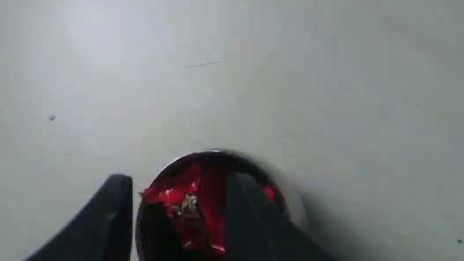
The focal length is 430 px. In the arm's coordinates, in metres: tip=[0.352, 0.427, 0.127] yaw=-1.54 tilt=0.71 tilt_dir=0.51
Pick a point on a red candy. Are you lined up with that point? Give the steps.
Red candy: pixel (188, 206)
Where the gripper would land, going straight down: (265, 206)
Error right in the picture ≈ -0.020 m
Error up in the picture ≈ -0.001 m
Picture right, in the arm's axes = (cos(yaw), sin(yaw)) = (cos(-1.54), sin(-1.54)) = (0.031, -1.000)
Picture up, in the arm's axes = (-sin(yaw), cos(yaw)) = (1.000, 0.031)
Move = error right × picture right + error up × picture up = -0.020 × (0.031, -1.000) + (-0.001) × (1.000, 0.031) = (-0.002, 0.020) m
Target = tip + move = (0.352, 0.427) + (-0.002, 0.020) = (0.350, 0.447) m
Length of the move = √((-0.002)² + 0.020²) = 0.02010 m
Lined up (within 0.02 m)? 0.02010 ≥ 0.02, so no
